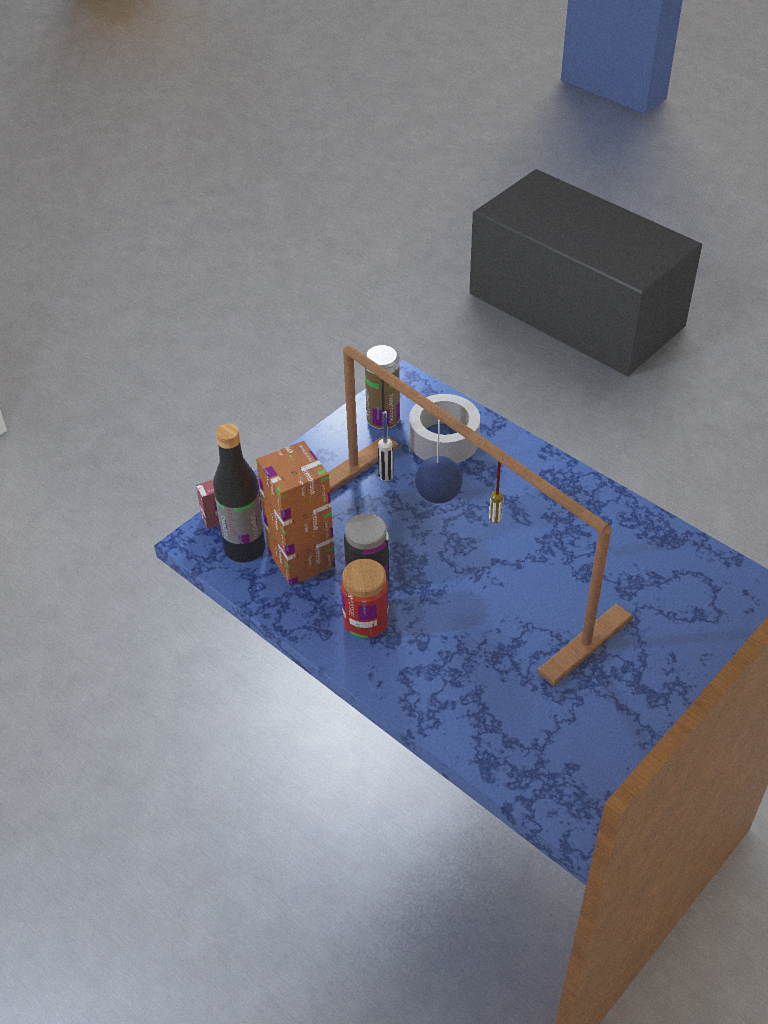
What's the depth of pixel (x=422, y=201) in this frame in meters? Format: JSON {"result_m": 3.52}
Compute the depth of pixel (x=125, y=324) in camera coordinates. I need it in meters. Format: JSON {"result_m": 3.17}
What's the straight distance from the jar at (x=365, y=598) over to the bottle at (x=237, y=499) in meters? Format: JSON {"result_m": 0.23}
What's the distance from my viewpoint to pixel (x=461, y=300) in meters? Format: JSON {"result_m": 3.21}
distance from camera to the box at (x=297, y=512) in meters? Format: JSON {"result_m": 1.66}
